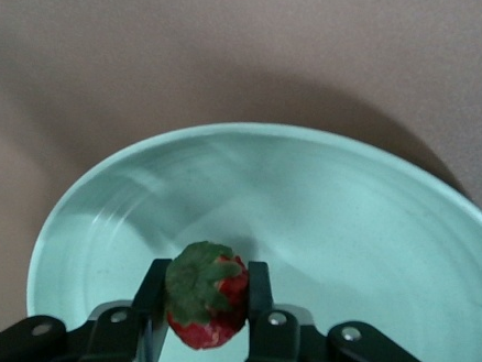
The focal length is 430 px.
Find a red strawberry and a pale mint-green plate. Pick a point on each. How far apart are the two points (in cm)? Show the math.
Red strawberry: pixel (206, 299), depth ≈ 13.6 cm
Pale mint-green plate: pixel (375, 234), depth ≈ 15.3 cm
Offset in the image plane ≈ 6.2 cm
Depth offset = 15.3 − 13.6 = 1.7 cm
Straight-line distance = √(offset in the image plane² + depth offset²) = √(6.2² + 1.7²) = 6.4 cm
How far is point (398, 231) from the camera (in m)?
0.150
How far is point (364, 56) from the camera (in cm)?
13.8
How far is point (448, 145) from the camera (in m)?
0.141
